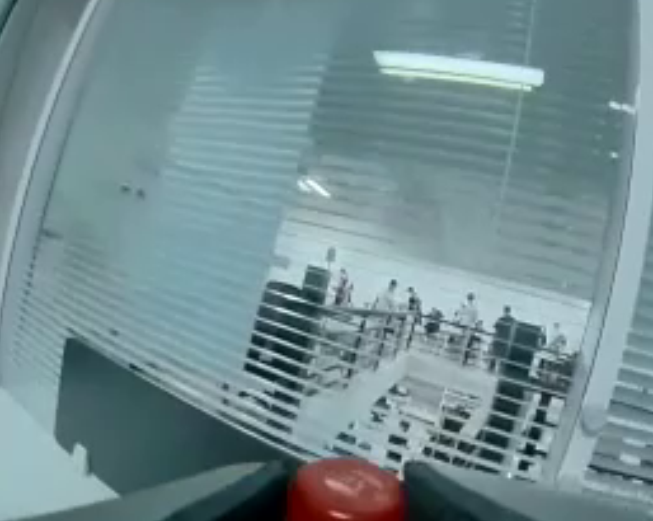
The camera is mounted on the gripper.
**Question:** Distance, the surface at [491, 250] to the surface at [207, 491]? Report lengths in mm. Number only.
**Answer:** 479

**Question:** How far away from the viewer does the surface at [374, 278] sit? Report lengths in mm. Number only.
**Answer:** 546

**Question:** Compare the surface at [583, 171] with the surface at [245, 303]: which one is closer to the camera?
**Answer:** surface at [583, 171]

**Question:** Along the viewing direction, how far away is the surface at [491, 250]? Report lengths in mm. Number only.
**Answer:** 484

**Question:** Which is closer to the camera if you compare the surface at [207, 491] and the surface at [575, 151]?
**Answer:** surface at [207, 491]

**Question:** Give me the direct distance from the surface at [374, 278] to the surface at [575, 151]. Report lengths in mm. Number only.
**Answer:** 332

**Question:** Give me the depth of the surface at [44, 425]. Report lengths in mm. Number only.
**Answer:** 728

